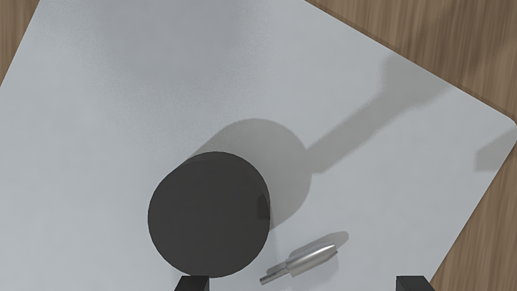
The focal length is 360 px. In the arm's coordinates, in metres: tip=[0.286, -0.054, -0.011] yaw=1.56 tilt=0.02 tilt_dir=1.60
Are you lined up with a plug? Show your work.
Plug: pixel (303, 261)
Going straight down, the gripper lands at: (293, 231)
Offset right in the image: about 0.005 m
Offset up in the image: about -0.013 m
Image right, in the arm's axes = (cos(yaw), sin(yaw)) = (cos(1.56), sin(1.56)) = (0.011, 1.000)
Image up, in the arm's axes = (-sin(yaw), cos(yaw)) = (-1.000, 0.011)
Move = offset right * image right + offset up * image up = 0.005 * (0.011, 1.000) + (-0.013) * (-1.000, 0.011) = (0.013, 0.005) m
Target = tip + move = (0.286, -0.054) + (0.013, 0.005) = (0.299, -0.049) m
Distance to move = sqrt(0.013^2 + 0.005^2) = 0.014 m
Lined up (within 0.02 m)? 0.014 < 0.02, so yes
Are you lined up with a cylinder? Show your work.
Cylinder: pixel (210, 215)
Going straight down, the gripper lands at: (293, 231)
Offset right in the image: about -0.042 m
Offset up in the image: about 0.019 m
Image right, in the arm's axes = (cos(yaw), sin(yaw)) = (cos(1.56), sin(1.56)) = (0.011, 1.000)
Image up, in the arm's axes = (-sin(yaw), cos(yaw)) = (-1.000, 0.011)
Move = offset right * image right + offset up * image up = -0.042 * (0.011, 1.000) + 0.019 * (-1.000, 0.011) = (-0.019, -0.042) m
Target = tip + move = (0.286, -0.054) + (-0.019, -0.042) = (0.267, -0.096) m
Distance to move = sqrt((-0.019)^2 + (-0.042)^2) = 0.046 m
Lined up (within 0.02 m)? 0.046 >= 0.02, so no
